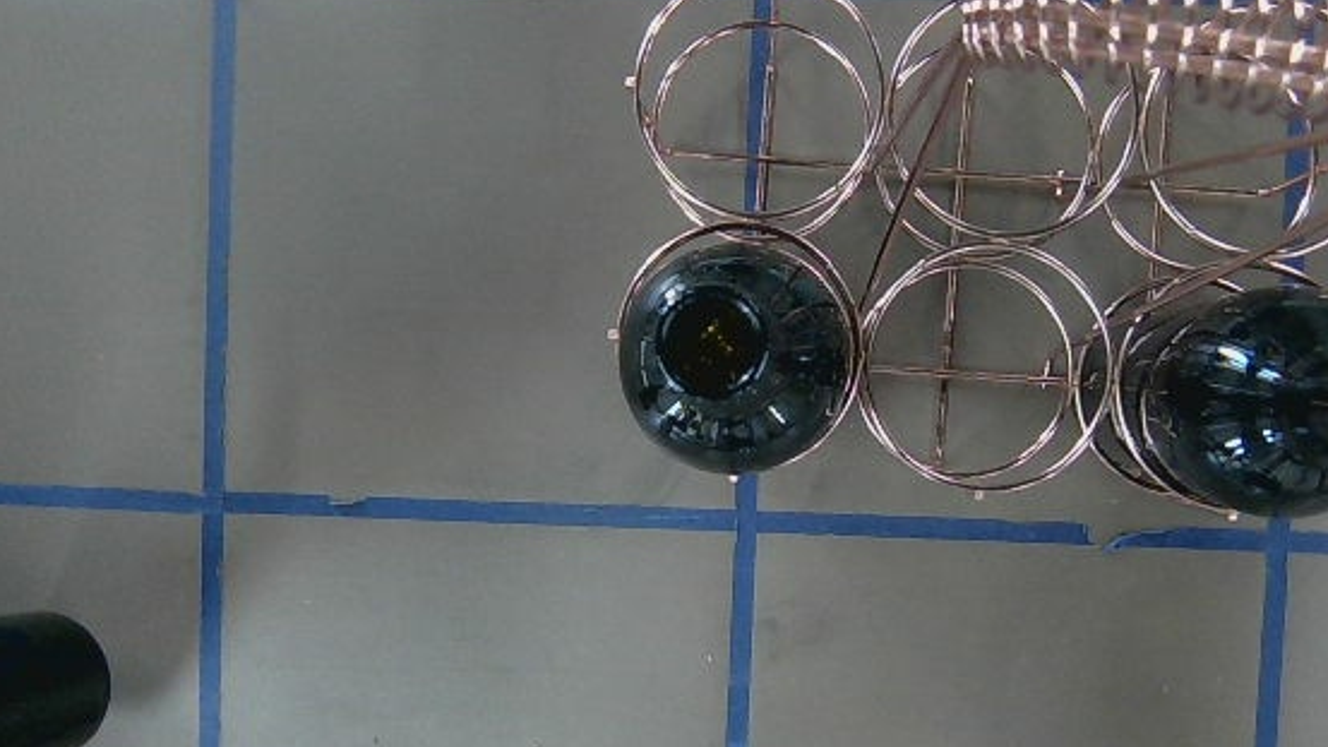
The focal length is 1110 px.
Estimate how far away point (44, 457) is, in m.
0.511
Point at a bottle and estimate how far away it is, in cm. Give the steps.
Pixel: (1271, 399)
Edges: (1319, 289), (1319, 510)
Span in the image = 510 − 289 = 221 px
True span ≈ 6.6 cm
Distance = focal length × true span ÷ span in the image = 1110 × 6.6 ÷ 221 = 33.1 cm
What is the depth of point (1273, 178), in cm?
48.7
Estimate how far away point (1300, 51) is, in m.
0.170
